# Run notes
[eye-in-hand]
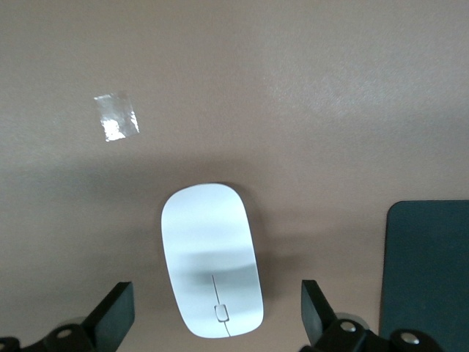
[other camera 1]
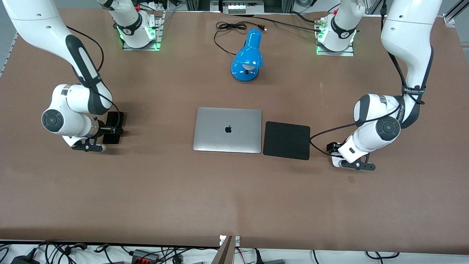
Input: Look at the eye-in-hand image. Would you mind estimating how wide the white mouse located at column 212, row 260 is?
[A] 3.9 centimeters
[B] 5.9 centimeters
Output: B
